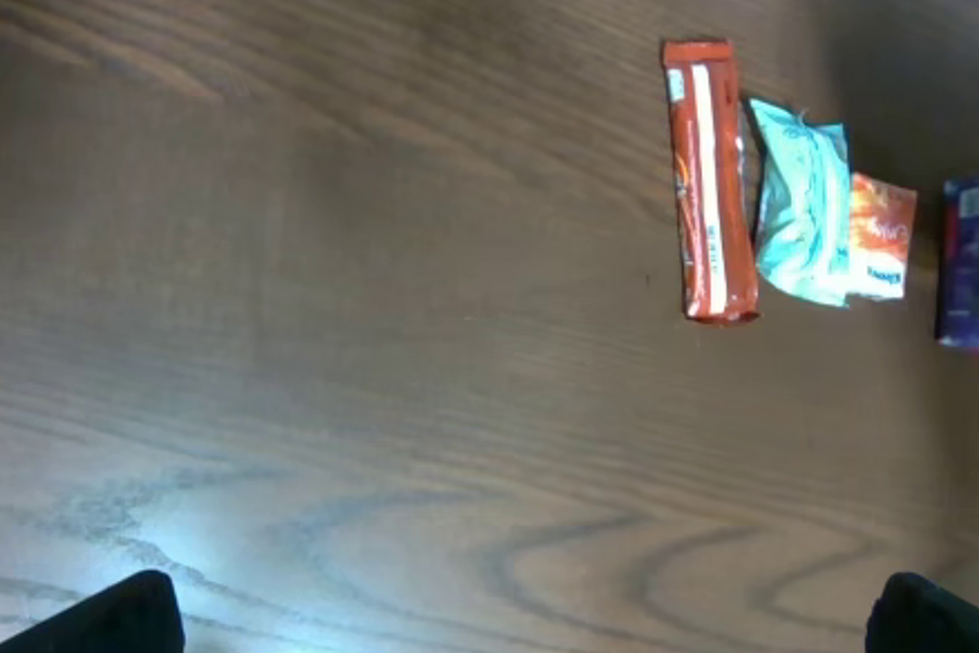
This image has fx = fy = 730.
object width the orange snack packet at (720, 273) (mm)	42
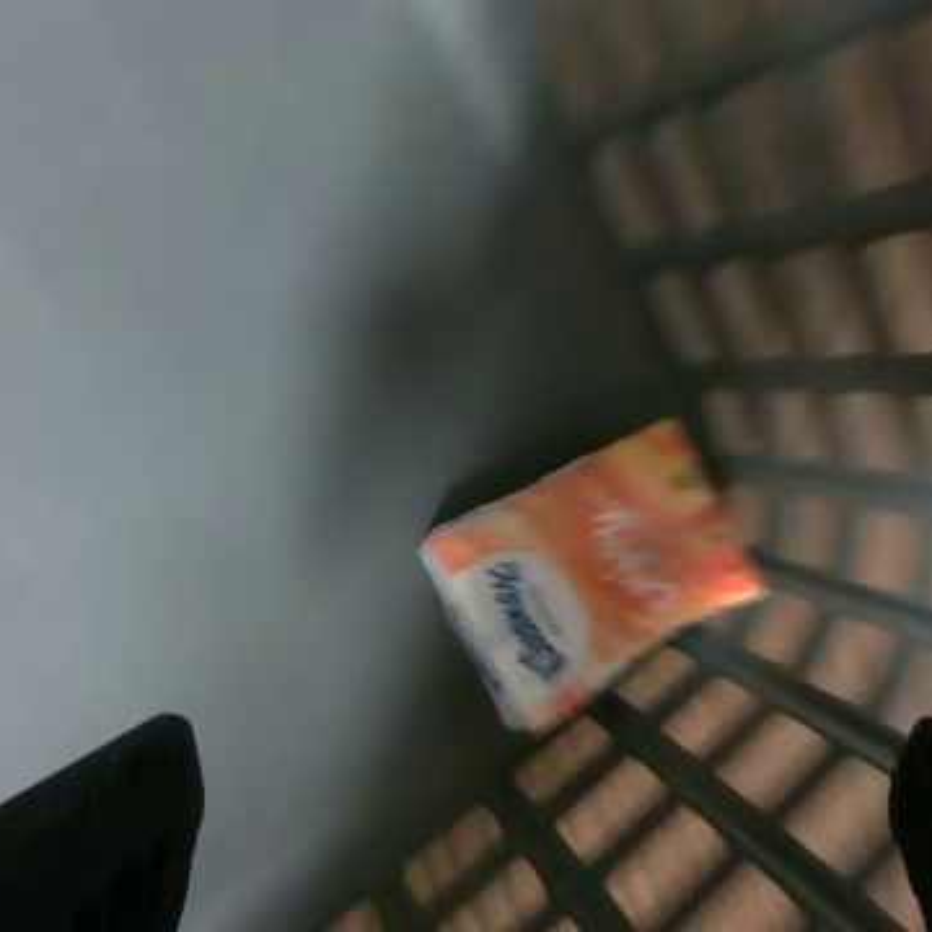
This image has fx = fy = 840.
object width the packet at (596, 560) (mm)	48
